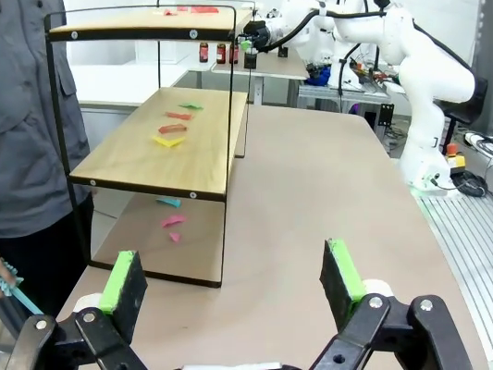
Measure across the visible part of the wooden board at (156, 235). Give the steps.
Physical size ≈ 19.0 cm
Edges: (110, 231), (222, 243)
Size in the image = √((222 - 110)² + (243 - 231)²) = 113 px
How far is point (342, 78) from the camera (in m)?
2.017
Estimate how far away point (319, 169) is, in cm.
75.5
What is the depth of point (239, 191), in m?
0.669
